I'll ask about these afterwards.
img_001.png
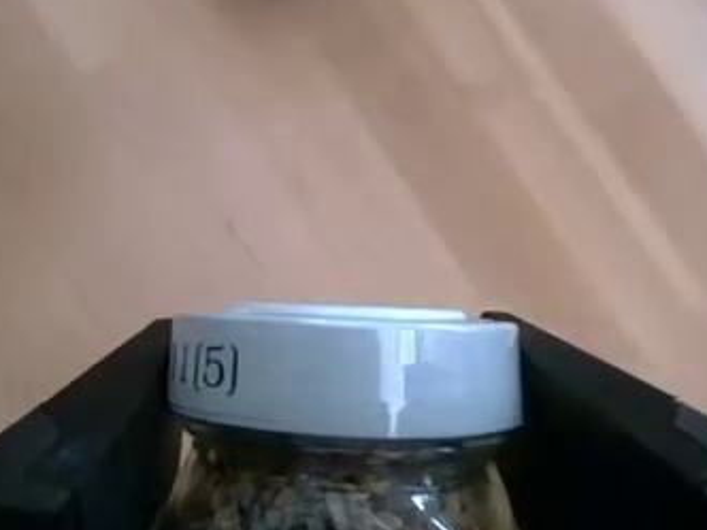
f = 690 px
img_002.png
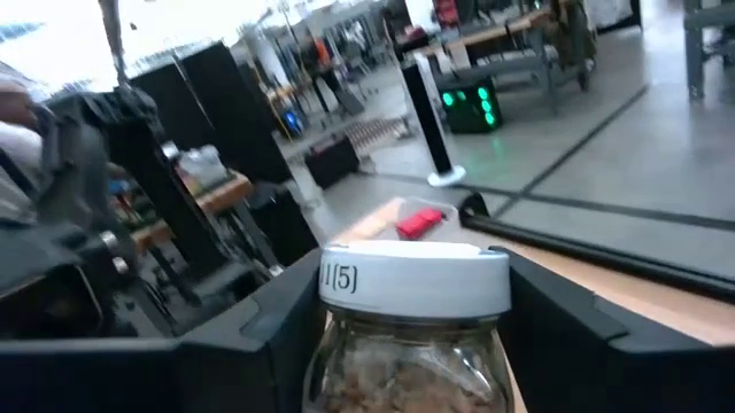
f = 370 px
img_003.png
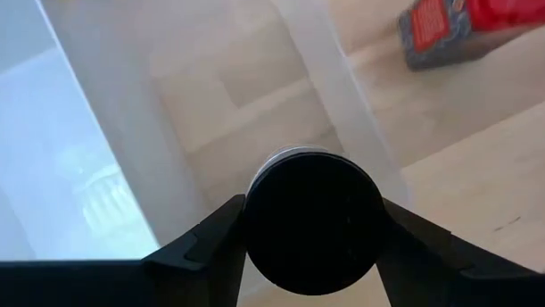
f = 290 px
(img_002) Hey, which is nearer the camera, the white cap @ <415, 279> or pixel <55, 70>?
the white cap @ <415, 279>

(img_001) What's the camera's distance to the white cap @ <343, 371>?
about 7.7 cm

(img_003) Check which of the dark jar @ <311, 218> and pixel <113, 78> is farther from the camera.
pixel <113, 78>

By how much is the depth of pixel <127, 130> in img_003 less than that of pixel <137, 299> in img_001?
3.6 cm

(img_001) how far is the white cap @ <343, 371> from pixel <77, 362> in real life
about 20.6 cm

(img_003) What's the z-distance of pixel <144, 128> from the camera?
about 22.6 cm

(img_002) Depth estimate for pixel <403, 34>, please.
about 455.1 cm

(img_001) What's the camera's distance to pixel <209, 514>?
about 8.0 cm

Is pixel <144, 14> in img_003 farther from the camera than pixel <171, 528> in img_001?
yes

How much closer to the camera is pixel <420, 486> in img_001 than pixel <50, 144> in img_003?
14.7 cm

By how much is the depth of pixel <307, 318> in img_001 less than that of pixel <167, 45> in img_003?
14.6 cm

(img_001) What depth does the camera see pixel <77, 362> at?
about 25.3 cm

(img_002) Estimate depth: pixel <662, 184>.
about 205.1 cm

